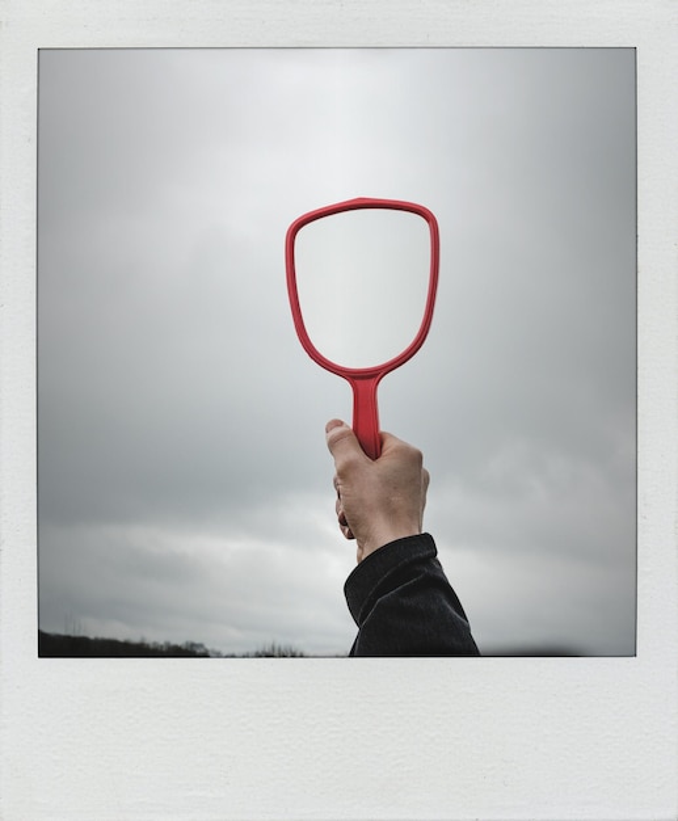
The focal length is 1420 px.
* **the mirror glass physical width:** 0.12 metres.
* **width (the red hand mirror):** 0.13 metres.
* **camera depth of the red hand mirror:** 1.25 metres.
